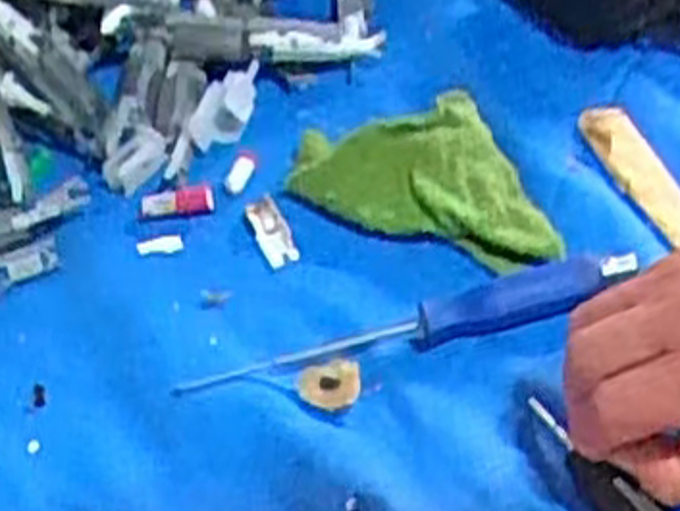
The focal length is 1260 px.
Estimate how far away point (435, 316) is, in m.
0.504
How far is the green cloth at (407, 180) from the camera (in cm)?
54.4
